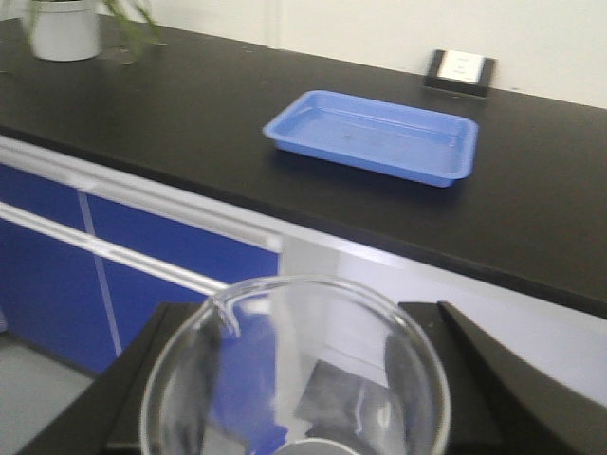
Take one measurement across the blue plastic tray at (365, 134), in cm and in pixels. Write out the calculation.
Real span ≈ 33.3 cm
Edge pixels: (276, 117), (473, 156)
Apparent span = √((473 − 276)² + (156 − 117)²) = 201 px
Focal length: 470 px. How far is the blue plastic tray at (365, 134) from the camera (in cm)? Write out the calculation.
Depth = focal length × real span ÷ apparent span = 470 × 33.3 ÷ 201 = 77.9 cm
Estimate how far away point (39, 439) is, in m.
0.071
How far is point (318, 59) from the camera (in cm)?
124.3
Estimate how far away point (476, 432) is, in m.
0.080
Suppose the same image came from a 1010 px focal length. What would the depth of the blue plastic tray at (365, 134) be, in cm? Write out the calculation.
Depth = focal length × real span ÷ apparent span = 1010 × 33.3 ÷ 201 = 167.3 cm
